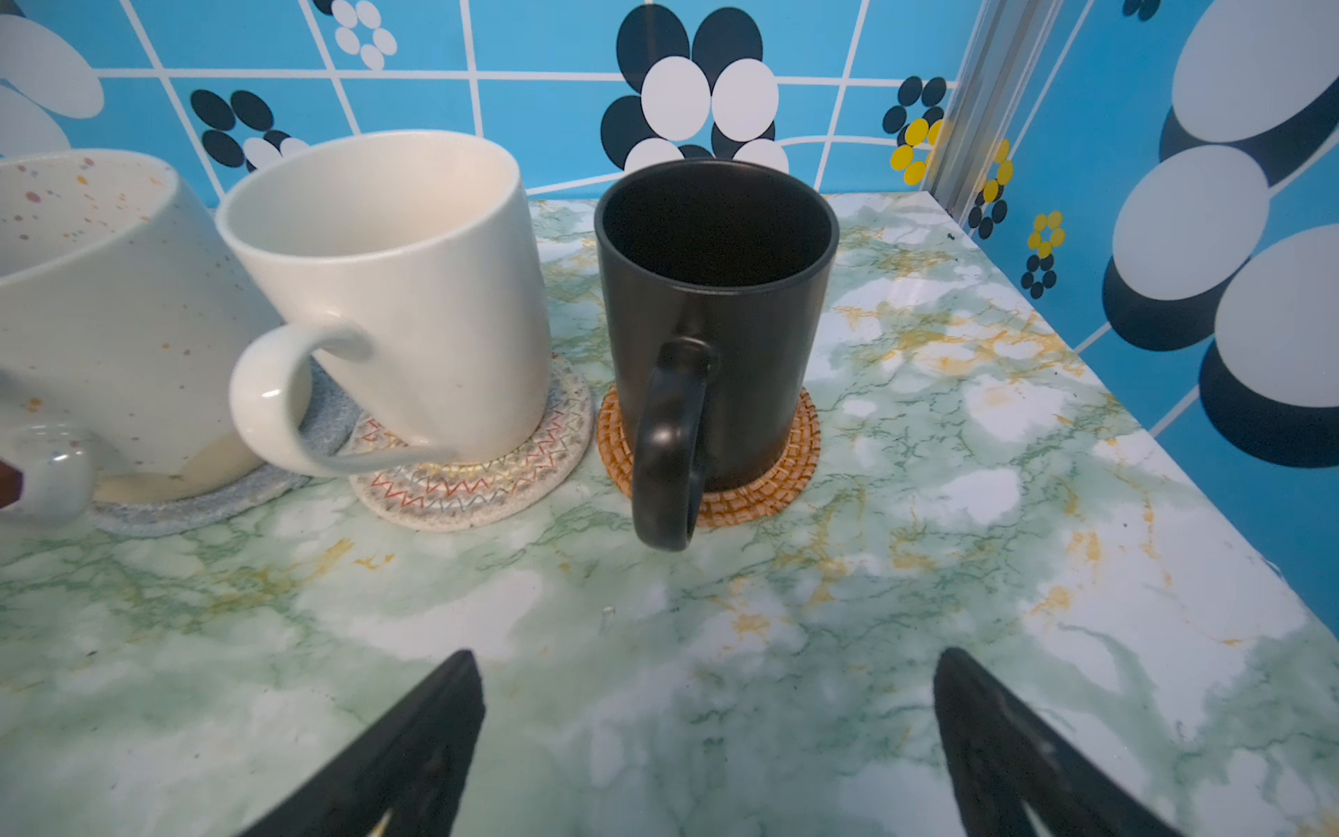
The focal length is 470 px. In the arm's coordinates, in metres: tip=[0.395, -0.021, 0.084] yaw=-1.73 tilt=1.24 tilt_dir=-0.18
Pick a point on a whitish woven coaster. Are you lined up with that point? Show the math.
Whitish woven coaster: at (429, 498)
Going straight down, the gripper lands at: (684, 755)
Gap right in the image ≈ -0.108 m
Gap up in the image ≈ 0.080 m
Image right, in the arm's axes = (cos(yaw), sin(yaw)) = (cos(-1.73), sin(-1.73)) = (-0.159, -0.987)
Image up, in the arm's axes = (-sin(yaw), cos(yaw)) = (0.987, -0.159)
Move = gap right * image right + gap up * image up = -0.108 * (-0.159, -0.987) + 0.080 * (0.987, -0.159) = (0.096, 0.094) m
Target = tip + move = (0.395, -0.021) + (0.096, 0.094) = (0.491, 0.073) m
Distance to move = sqrt(0.096^2 + 0.094^2) = 0.134 m
Lined up (within 0.02 m)? 0.134 >= 0.02, so no
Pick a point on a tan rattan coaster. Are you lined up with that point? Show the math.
Tan rattan coaster: at (732, 507)
Going straight down, the gripper lands at: (684, 755)
Gap right in the image ≈ 0.018 m
Gap up in the image ≈ 0.082 m
Image right, in the arm's axes = (cos(yaw), sin(yaw)) = (cos(-1.73), sin(-1.73)) = (-0.159, -0.987)
Image up, in the arm's axes = (-sin(yaw), cos(yaw)) = (0.987, -0.159)
Move = gap right * image right + gap up * image up = 0.018 * (-0.159, -0.987) + 0.082 * (0.987, -0.159) = (0.078, -0.031) m
Target = tip + move = (0.395, -0.021) + (0.078, -0.031) = (0.473, -0.052) m
Distance to move = sqrt(0.078^2 + (-0.031)^2) = 0.084 m
Lined up (within 0.02 m)? 0.084 >= 0.02, so no
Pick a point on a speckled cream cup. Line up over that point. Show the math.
Speckled cream cup: at (164, 318)
Going straight down, the gripper lands at: (684, 755)
Gap right in the image ≈ -0.171 m
Gap up in the image ≈ 0.091 m
Image right, in the arm's axes = (cos(yaw), sin(yaw)) = (cos(-1.73), sin(-1.73)) = (-0.159, -0.987)
Image up, in the arm's axes = (-sin(yaw), cos(yaw)) = (0.987, -0.159)
Move = gap right * image right + gap up * image up = -0.171 * (-0.159, -0.987) + 0.091 * (0.987, -0.159) = (0.117, 0.154) m
Target = tip + move = (0.395, -0.021) + (0.117, 0.154) = (0.512, 0.133) m
Distance to move = sqrt(0.117^2 + 0.154^2) = 0.193 m
Lined up already (within 0.02 m)? 0.193 >= 0.02, so no
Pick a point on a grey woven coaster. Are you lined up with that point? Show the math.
Grey woven coaster: at (332, 411)
Going straight down, the gripper lands at: (684, 755)
Gap right in the image ≈ -0.169 m
Gap up in the image ≈ 0.122 m
Image right, in the arm's axes = (cos(yaw), sin(yaw)) = (cos(-1.73), sin(-1.73)) = (-0.159, -0.987)
Image up, in the arm's axes = (-sin(yaw), cos(yaw)) = (0.987, -0.159)
Move = gap right * image right + gap up * image up = -0.169 * (-0.159, -0.987) + 0.122 * (0.987, -0.159) = (0.147, 0.147) m
Target = tip + move = (0.395, -0.021) + (0.147, 0.147) = (0.542, 0.126) m
Distance to move = sqrt(0.147^2 + 0.147^2) = 0.208 m
Lined up (within 0.02 m)? 0.208 >= 0.02, so no
